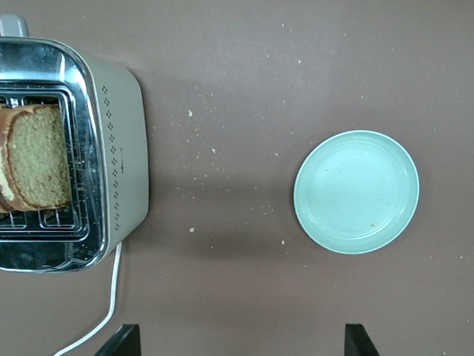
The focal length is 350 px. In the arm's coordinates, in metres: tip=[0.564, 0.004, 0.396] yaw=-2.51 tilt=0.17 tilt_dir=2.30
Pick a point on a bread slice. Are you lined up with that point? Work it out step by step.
Bread slice: pixel (26, 139)
Going straight down, the gripper lands at: (254, 173)
Error right in the image ≈ -0.216 m
Error up in the image ≈ 0.077 m
Image right, in the arm's axes = (cos(yaw), sin(yaw)) = (cos(-2.51), sin(-2.51)) = (-0.807, -0.590)
Image up, in the arm's axes = (-sin(yaw), cos(yaw)) = (0.590, -0.807)
Move = error right × image right + error up × image up = -0.216 × (-0.807, -0.590) + 0.077 × (0.590, -0.807) = (0.220, 0.065) m
Goal = tip + move = (0.564, 0.004) + (0.220, 0.065) = (0.784, 0.069) m
Distance to move = √(0.220² + 0.065²) = 0.229 m
Lined up (within 0.02 m)? 0.229 ≥ 0.02, so no
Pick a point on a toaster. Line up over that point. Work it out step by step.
Toaster: pixel (22, 69)
Going straight down, the gripper lands at: (254, 173)
Error right in the image ≈ -0.223 m
Error up in the image ≈ 0.143 m
Image right, in the arm's axes = (cos(yaw), sin(yaw)) = (cos(-2.51), sin(-2.51)) = (-0.807, -0.590)
Image up, in the arm's axes = (-sin(yaw), cos(yaw)) = (0.590, -0.807)
Move = error right × image right + error up × image up = -0.223 × (-0.807, -0.590) + 0.143 × (0.590, -0.807) = (0.264, 0.016) m
Goal = tip + move = (0.564, 0.004) + (0.264, 0.016) = (0.828, 0.020) m
Distance to move = √(0.264² + 0.016²) = 0.264 m
Lined up before moving (within 0.02 m)? 0.264 ≥ 0.02, so no
